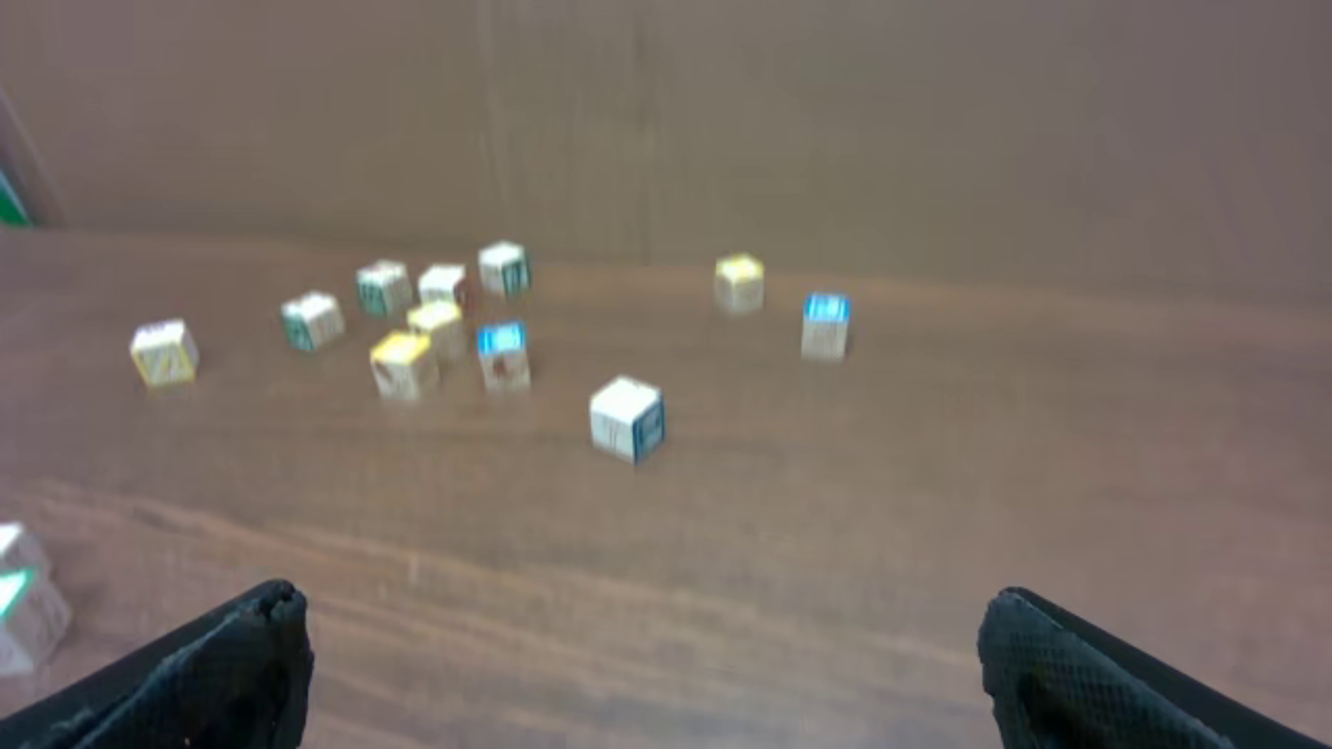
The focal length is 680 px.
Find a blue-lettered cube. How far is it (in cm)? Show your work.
Pixel: (825, 304)
Opposite edges: (823, 357), (829, 293)
Apparent size = √((829 − 823)² + (357 − 293)²) = 64 px
Real size ≈ 4.5 cm
Distance = focal length × real size ÷ apparent size = 680 × 4.5 ÷ 64 = 47.8 cm
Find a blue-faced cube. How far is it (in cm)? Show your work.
Pixel: (627, 408)
Opposite edges: (626, 377), (626, 458)
Apparent size = 458 − 377 = 81 px
Real size ≈ 4.8 cm
Distance = focal length × real size ÷ apparent size = 680 × 4.8 ÷ 81 = 40.3 cm
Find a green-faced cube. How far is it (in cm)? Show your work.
Pixel: (381, 279)
Opposite edges: (359, 288), (411, 288)
Apparent size = 411 − 359 = 52 px
Real size ≈ 4.0 cm
Distance = focal length × real size ÷ apparent size = 680 × 4.0 ÷ 52 = 52.3 cm
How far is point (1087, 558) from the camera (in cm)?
30.5
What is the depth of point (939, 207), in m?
0.539
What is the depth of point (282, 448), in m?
0.403
